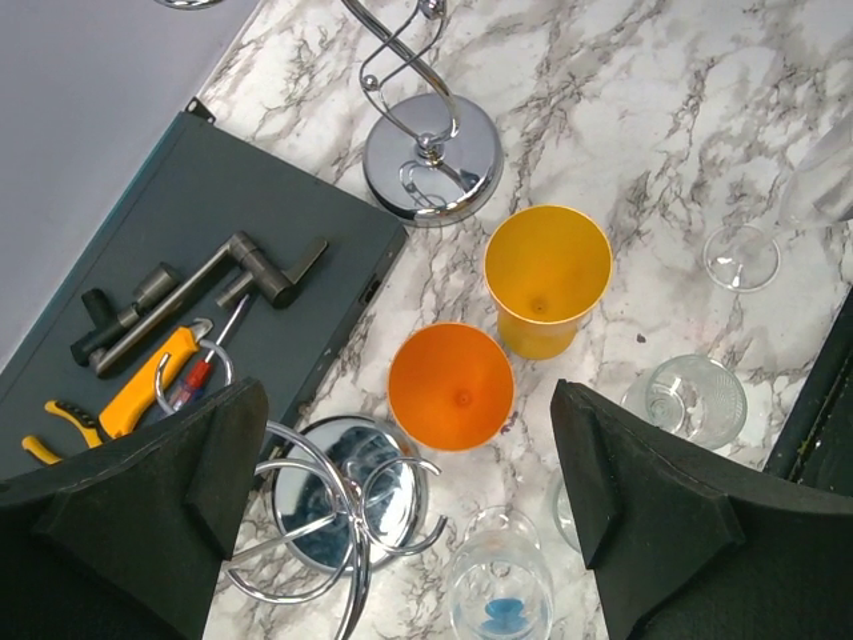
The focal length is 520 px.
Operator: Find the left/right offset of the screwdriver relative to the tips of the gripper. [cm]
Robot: Left 21.2 centimeters.
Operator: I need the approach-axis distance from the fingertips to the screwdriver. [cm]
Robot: About 18.2 centimeters.
